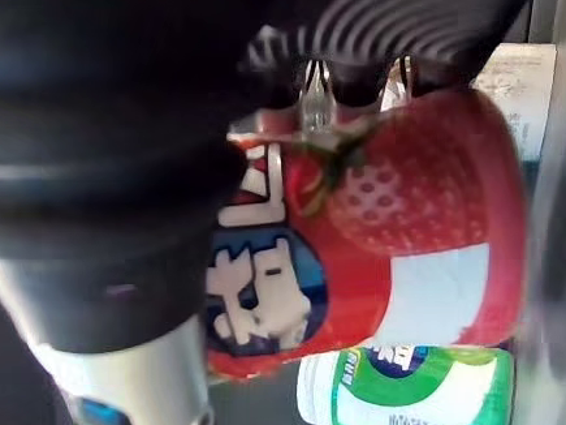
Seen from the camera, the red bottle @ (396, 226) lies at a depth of 9 cm.
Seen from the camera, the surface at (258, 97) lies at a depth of 6 cm.
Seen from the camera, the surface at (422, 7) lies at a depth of 7 cm.
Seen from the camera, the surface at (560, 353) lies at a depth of 10 cm.
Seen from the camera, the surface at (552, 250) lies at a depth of 12 cm.
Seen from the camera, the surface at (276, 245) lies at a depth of 9 cm.
